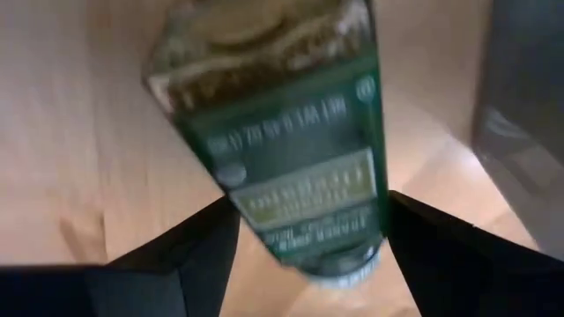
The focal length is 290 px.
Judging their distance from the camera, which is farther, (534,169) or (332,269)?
(534,169)

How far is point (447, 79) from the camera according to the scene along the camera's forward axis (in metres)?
0.108

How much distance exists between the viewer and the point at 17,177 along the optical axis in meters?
0.112

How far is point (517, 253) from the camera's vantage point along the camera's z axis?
0.061m

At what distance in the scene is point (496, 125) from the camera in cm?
12.9

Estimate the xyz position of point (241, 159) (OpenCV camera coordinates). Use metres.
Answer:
(-0.008, 0.000, 0.064)

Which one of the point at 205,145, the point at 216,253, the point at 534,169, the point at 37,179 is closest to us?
the point at 205,145

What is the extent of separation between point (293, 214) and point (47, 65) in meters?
0.086

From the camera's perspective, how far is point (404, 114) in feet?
0.383

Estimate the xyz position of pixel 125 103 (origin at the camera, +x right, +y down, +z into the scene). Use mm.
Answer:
(-53, -19, 97)

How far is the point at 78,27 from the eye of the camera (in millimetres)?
79

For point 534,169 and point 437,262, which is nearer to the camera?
point 437,262

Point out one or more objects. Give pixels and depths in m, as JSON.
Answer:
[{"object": "green-labelled jar", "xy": [291, 151], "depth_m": 0.063}]

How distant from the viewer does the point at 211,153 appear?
62mm

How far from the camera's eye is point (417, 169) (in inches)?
5.68

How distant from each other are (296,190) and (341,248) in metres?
0.035

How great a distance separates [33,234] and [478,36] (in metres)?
0.207

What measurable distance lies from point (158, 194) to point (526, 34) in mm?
157
